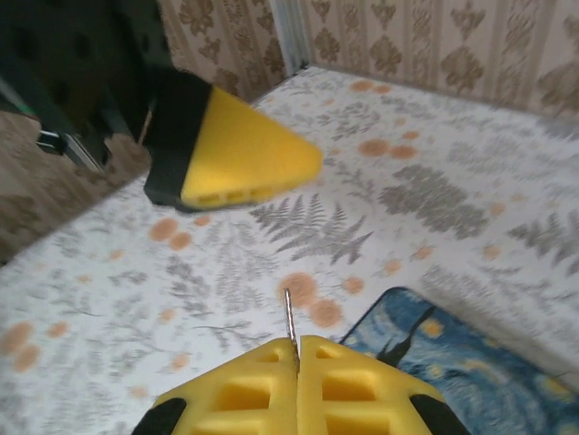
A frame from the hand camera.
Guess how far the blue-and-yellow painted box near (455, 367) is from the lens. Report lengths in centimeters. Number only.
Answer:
21.2
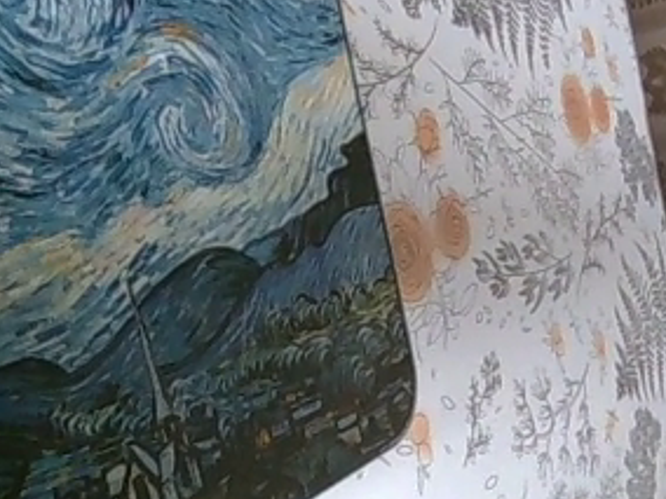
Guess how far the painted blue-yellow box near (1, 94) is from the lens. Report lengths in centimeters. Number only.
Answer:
12.2
